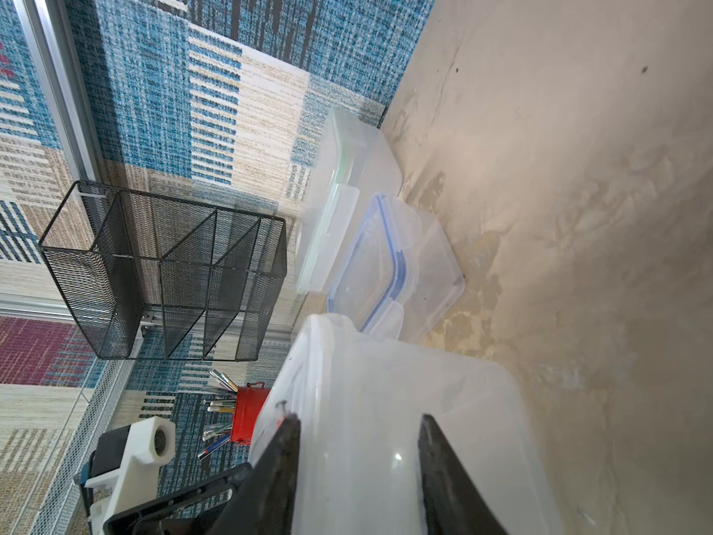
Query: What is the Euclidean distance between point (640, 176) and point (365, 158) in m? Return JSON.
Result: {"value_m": 0.215}
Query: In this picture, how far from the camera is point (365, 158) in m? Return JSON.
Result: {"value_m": 0.294}
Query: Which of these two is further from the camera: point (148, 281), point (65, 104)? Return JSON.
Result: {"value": "point (148, 281)"}
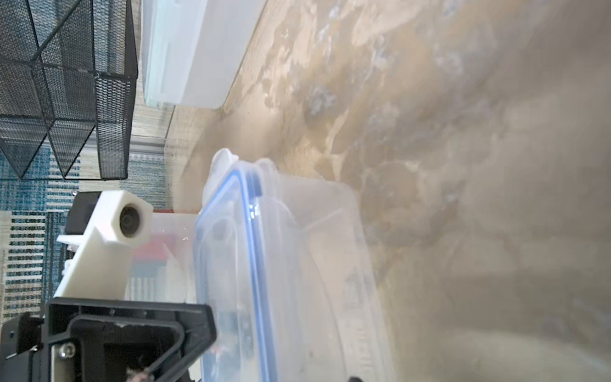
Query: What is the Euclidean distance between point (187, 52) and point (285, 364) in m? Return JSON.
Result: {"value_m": 0.215}
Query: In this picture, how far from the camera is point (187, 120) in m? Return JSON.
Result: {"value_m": 0.462}
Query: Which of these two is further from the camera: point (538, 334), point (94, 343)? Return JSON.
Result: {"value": "point (94, 343)"}
